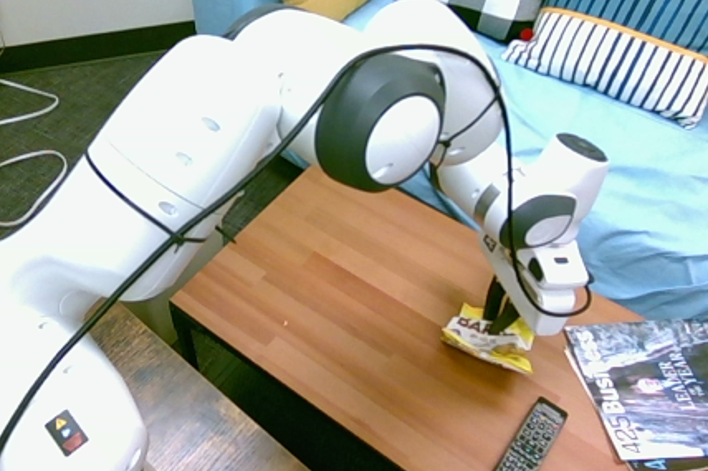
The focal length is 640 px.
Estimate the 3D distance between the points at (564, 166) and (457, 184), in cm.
12.6
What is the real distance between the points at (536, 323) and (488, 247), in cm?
15.7
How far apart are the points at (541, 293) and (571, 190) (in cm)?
14.8
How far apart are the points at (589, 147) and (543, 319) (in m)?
0.232
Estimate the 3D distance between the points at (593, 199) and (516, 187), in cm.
12.0
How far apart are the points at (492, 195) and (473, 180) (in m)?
0.032
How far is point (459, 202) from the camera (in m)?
0.820
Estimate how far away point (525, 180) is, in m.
0.765
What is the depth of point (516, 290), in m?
0.906
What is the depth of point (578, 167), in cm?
77.0
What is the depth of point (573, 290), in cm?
84.1
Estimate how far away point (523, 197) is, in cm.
75.2
